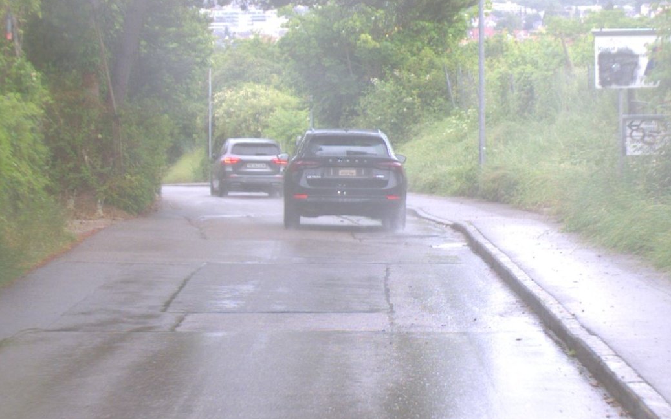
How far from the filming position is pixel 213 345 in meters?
15.6

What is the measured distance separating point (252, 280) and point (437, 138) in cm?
3772

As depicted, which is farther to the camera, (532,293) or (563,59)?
(563,59)

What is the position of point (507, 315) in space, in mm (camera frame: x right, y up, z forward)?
(1407, -863, 18130)

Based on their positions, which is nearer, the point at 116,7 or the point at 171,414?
the point at 171,414

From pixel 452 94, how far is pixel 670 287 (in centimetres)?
4495

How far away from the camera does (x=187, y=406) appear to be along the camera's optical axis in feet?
40.6

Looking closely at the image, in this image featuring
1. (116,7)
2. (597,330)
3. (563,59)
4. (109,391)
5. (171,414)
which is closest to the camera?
(171,414)

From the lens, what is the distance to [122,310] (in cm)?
1831

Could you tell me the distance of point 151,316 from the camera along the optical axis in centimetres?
1775

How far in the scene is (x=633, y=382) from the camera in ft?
39.9

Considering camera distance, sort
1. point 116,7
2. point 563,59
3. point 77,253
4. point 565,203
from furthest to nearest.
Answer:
point 563,59, point 116,7, point 565,203, point 77,253

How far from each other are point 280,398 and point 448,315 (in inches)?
216

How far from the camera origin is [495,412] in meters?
12.0

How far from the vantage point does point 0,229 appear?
20395mm

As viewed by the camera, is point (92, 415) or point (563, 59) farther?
point (563, 59)

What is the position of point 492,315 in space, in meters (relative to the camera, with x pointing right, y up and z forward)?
(1.29, -0.86, 18.18)

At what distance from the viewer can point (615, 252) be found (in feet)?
77.2

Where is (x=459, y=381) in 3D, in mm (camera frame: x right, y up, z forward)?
(753, -1035, 13460)

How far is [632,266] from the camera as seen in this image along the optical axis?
21303mm

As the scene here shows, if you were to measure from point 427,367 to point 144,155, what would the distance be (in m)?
23.0

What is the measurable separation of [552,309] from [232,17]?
22.2 m

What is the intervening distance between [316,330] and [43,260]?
274 inches
